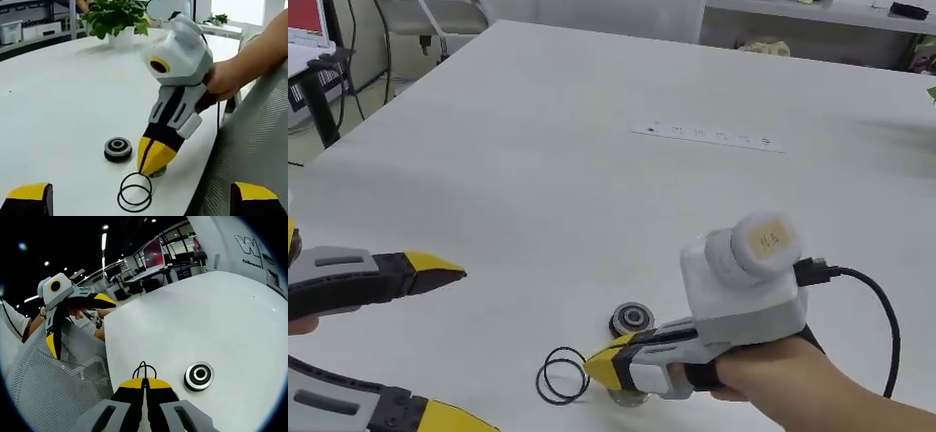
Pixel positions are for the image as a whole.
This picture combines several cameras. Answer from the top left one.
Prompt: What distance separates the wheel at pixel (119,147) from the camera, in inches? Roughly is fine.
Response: 11 inches.

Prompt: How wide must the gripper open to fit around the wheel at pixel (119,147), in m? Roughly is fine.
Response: 0.04 meters.

